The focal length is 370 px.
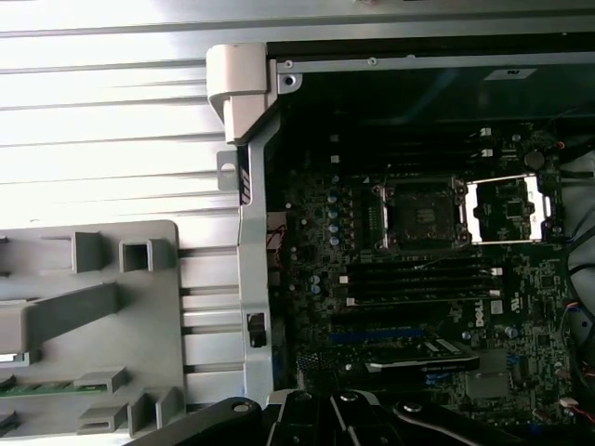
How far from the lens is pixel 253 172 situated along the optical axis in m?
0.229

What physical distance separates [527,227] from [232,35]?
0.362 metres

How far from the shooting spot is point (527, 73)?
0.838 feet

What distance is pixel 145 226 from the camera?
14.84 inches

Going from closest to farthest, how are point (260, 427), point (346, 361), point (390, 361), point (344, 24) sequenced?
1. point (260, 427)
2. point (390, 361)
3. point (346, 361)
4. point (344, 24)

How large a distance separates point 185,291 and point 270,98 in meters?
0.237

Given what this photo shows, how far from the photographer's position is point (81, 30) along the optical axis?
38.7cm

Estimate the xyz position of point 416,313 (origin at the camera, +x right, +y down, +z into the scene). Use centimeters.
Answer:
(11.9, 8.5, 36.2)

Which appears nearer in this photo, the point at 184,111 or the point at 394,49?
the point at 394,49

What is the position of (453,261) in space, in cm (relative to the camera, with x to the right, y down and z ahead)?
(15.5, 3.4, 36.2)

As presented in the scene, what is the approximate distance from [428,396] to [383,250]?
150 mm

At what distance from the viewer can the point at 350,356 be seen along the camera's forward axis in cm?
34.1

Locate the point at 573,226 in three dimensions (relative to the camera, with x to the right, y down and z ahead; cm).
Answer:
(28.6, -0.1, 37.6)

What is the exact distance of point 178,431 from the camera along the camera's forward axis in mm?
86

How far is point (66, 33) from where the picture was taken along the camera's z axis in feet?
1.267

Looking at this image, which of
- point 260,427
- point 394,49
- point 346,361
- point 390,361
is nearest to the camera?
point 260,427

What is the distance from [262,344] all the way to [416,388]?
0.725ft

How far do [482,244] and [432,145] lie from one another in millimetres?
111

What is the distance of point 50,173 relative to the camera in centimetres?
38.0

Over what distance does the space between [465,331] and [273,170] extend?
0.247 metres

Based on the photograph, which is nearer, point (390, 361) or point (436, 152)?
point (390, 361)

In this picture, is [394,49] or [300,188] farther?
[300,188]

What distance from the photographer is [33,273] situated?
371 mm
